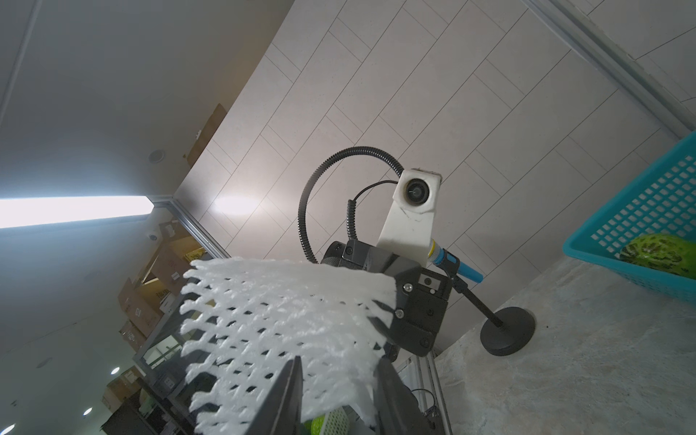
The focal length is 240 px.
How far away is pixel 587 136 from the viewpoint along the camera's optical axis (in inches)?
22.44

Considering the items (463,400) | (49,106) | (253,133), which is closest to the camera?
(463,400)

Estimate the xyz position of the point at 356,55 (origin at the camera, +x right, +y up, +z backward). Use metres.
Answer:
(0.054, 0.452, -0.674)

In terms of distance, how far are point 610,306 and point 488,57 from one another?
550 mm

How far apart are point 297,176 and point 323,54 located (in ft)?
1.09

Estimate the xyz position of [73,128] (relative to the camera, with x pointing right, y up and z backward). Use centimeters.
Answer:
(-151.2, 55.2, -139.6)

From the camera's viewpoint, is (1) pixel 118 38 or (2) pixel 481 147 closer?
(2) pixel 481 147

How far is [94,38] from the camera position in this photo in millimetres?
1222

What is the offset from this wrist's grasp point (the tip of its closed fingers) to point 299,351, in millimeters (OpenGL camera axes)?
(-20, -5, -26)

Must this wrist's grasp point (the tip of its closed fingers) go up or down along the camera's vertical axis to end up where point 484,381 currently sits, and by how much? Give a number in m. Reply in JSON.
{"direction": "down", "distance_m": 0.235}

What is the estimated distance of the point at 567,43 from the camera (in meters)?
0.54

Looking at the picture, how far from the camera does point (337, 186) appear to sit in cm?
74.8

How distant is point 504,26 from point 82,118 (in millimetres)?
2037

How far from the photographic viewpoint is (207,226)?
0.89 metres

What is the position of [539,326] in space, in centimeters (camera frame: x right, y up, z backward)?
(40.2, -17.7, -48.3)

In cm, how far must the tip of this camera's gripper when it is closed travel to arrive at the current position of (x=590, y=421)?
44.6

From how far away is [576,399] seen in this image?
0.35m

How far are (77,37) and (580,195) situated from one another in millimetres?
2086

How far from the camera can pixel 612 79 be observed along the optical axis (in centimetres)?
53.6

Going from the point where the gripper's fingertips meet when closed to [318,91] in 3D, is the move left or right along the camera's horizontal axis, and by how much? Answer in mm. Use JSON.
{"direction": "left", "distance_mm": 58}

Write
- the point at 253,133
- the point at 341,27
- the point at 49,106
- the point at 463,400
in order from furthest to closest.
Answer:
the point at 49,106 → the point at 253,133 → the point at 341,27 → the point at 463,400

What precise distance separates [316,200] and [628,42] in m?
0.76

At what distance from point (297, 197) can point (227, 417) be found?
0.69 meters

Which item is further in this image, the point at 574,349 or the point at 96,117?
the point at 96,117

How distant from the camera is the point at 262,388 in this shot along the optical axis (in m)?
0.12

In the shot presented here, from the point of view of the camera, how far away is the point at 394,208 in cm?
24.4

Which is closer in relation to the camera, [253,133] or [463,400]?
[463,400]
